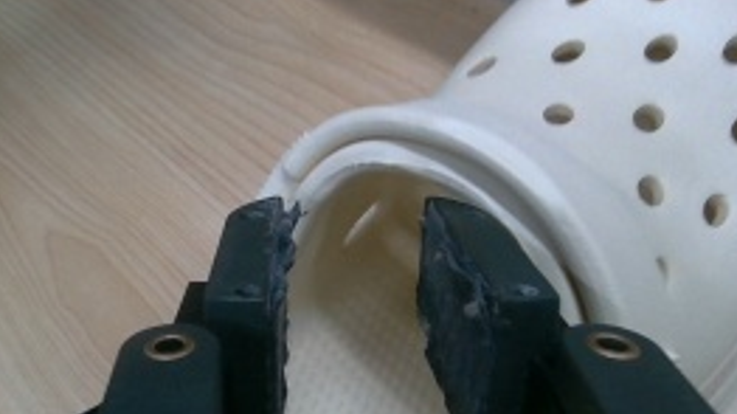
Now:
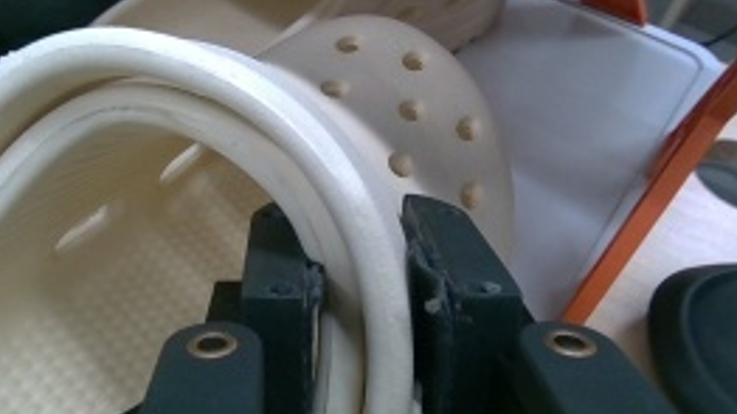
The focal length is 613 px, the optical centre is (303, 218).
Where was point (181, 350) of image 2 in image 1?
on the gripper
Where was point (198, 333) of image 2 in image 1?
on the gripper
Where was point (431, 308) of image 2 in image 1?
on the gripper
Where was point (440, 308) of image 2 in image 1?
on the gripper
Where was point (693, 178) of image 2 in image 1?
out of view
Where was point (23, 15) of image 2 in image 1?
out of view
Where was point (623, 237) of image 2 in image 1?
out of view
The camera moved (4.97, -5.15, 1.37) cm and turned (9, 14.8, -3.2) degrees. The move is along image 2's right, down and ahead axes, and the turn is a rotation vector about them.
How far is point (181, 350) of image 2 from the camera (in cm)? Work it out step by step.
Match in image 1: it moves with the camera, so can't triangulate
Depth ~ 7.2 cm
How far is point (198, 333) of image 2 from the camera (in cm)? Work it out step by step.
Match in image 1: it moves with the camera, so can't triangulate
Depth ~ 7.5 cm
